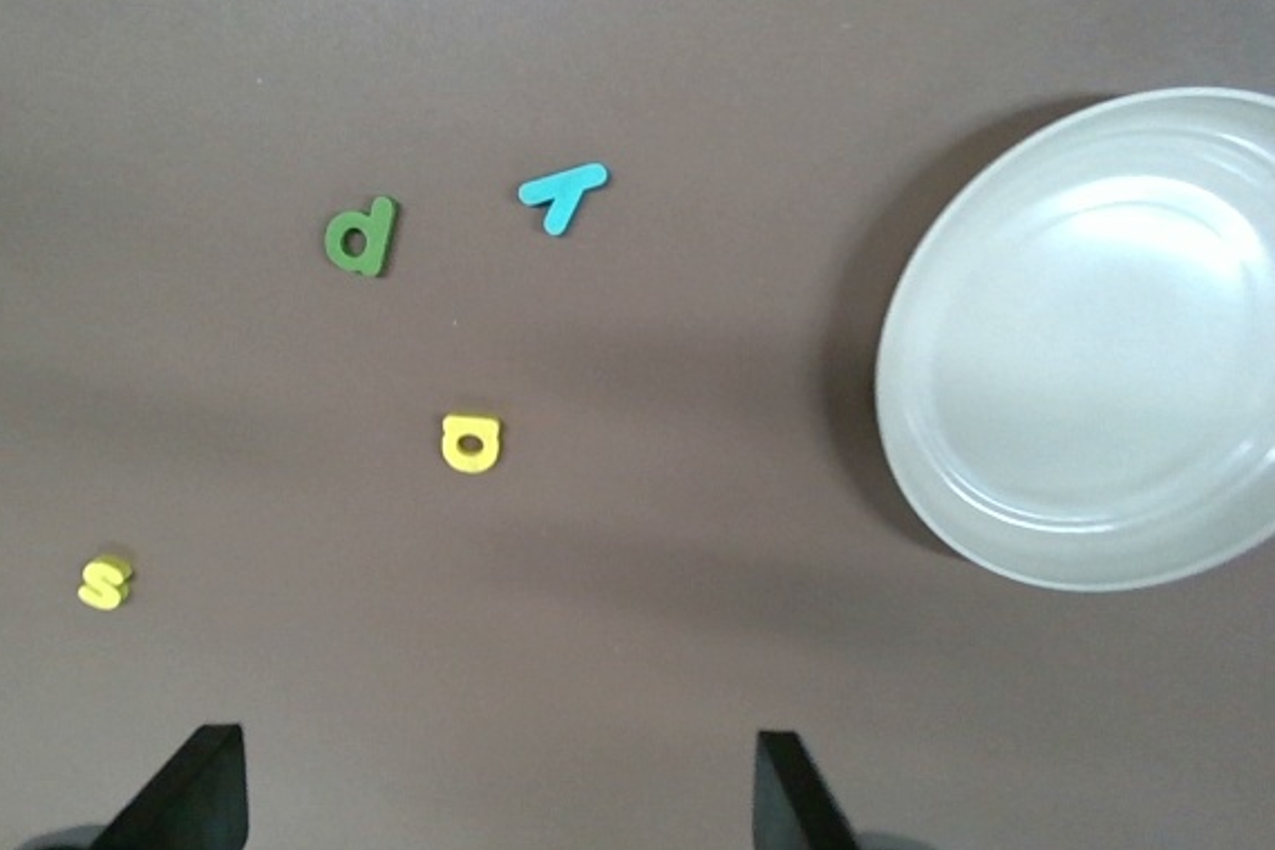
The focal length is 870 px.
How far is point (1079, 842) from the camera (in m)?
0.435
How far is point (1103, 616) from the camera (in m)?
0.395
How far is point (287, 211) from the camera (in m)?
0.353
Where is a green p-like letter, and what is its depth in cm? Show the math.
Pixel: (372, 224)
Edge pixels: (328, 225), (390, 239)
Apparent size = √((390 - 328)² + (239 - 225)²) = 64 px
Physical size ≈ 2.5 cm
Distance from the camera = focal length × physical size / apparent size = 870 × 2.5 / 64 = 34.0 cm
